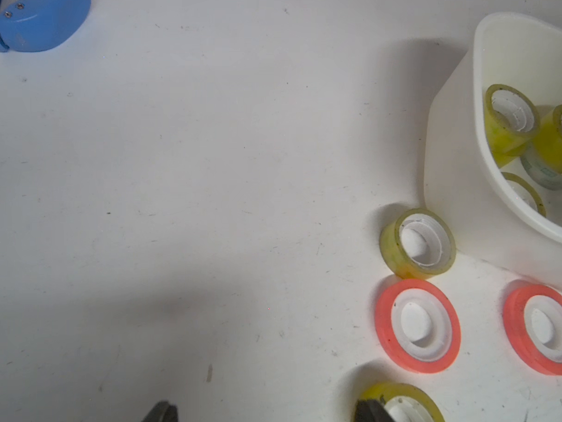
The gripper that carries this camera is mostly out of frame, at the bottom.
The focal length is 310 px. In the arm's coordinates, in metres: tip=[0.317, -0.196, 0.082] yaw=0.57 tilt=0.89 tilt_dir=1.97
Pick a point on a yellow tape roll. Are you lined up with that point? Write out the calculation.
Yellow tape roll: at (417, 244)
Where the gripper would land if lowered vertically: (240, 398)
Error right in the picture ≈ 0.116 m
Error up in the picture ≈ 0.086 m
Picture right, in the arm's axes = (cos(yaw), sin(yaw)) = (cos(0.57), sin(0.57)) = (0.842, 0.540)
Picture up, in the arm's axes = (-sin(yaw), cos(yaw)) = (-0.540, 0.842)
Move = error right × picture right + error up × picture up = 0.116 × (0.842, 0.540) + 0.086 × (-0.540, 0.842) = (0.051, 0.135) m
Goal = tip + move = (0.317, -0.196) + (0.051, 0.135) = (0.368, -0.061) m
Distance to move = √(0.051² + 0.135²) = 0.144 m
Lined up (within 0.02 m)? 0.144 ≥ 0.02, so no
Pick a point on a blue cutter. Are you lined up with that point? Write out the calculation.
Blue cutter: at (28, 24)
Where the gripper would land if lowered vertically: (240, 398)
Error right in the picture ≈ -0.140 m
Error up in the picture ≈ 0.198 m
Picture right, in the arm's axes = (cos(yaw), sin(yaw)) = (cos(0.57), sin(0.57)) = (0.842, 0.540)
Picture up, in the arm's axes = (-sin(yaw), cos(yaw)) = (-0.540, 0.842)
Move = error right × picture right + error up × picture up = -0.140 × (0.842, 0.540) + 0.198 × (-0.540, 0.842) = (-0.225, 0.091) m
Goal = tip + move = (0.317, -0.196) + (-0.225, 0.091) = (0.092, -0.105) m
Distance to move = √((-0.225)² + 0.091²) = 0.243 m
Lined up (within 0.02 m)? 0.243 ≥ 0.02, so no
